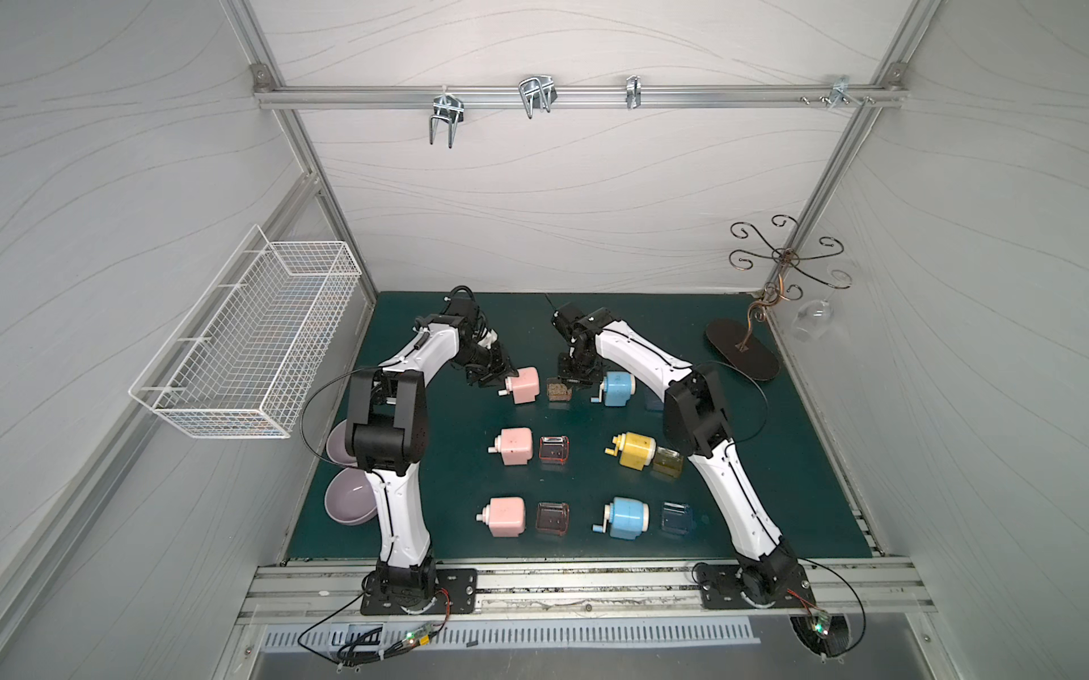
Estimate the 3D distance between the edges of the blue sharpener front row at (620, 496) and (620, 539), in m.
0.08
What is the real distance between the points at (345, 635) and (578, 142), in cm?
105.1
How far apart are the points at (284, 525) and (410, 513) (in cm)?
45.1
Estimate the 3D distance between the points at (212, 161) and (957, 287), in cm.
126.8
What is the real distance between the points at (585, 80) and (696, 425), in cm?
68.9
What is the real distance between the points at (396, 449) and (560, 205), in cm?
72.6
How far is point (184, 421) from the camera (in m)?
0.57
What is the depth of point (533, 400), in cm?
99.9
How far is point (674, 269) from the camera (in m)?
1.20
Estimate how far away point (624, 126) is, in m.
0.89
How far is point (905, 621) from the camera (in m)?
0.73
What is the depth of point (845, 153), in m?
0.92
